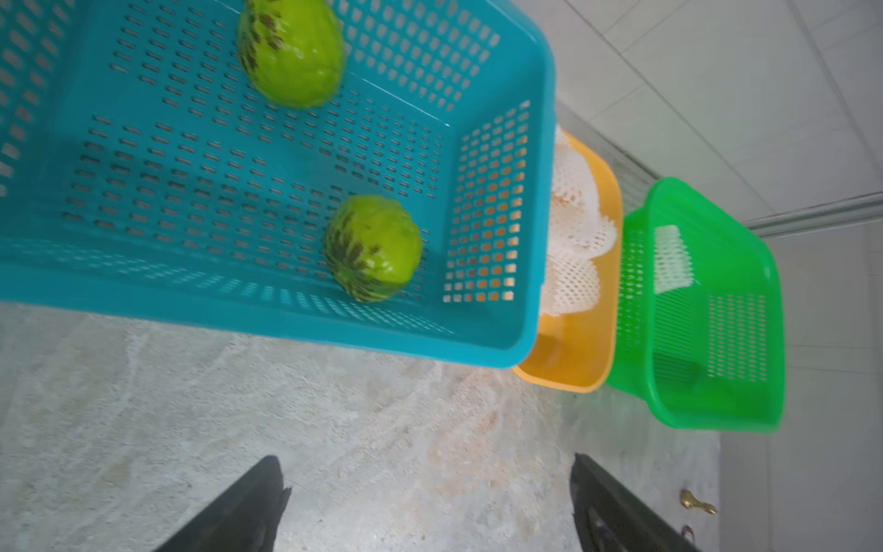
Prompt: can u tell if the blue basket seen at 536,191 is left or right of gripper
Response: right

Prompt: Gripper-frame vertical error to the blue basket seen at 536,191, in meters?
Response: 0.044 m up

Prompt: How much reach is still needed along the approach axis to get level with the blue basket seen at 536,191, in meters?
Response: 0.183 m

